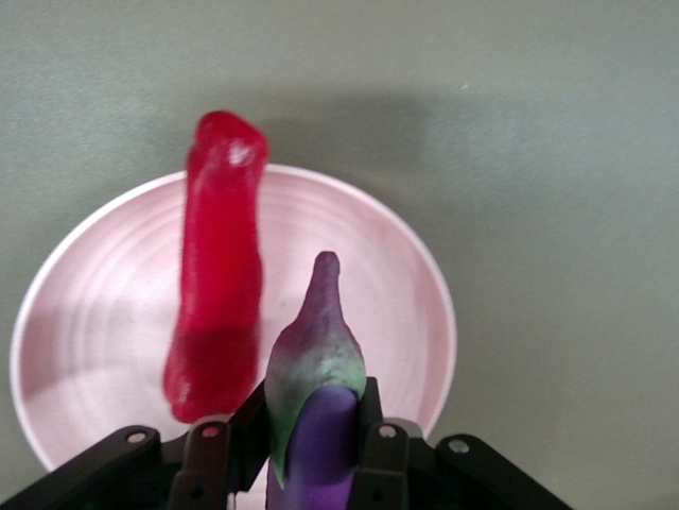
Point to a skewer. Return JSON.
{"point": null}
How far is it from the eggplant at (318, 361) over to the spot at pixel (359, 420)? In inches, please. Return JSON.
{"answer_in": 1.0}
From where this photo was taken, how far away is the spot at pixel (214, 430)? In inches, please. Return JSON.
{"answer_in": 4.5}
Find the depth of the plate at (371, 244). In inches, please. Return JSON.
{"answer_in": 7.8}
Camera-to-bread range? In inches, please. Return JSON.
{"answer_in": null}
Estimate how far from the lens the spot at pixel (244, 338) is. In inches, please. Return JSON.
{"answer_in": 6.7}
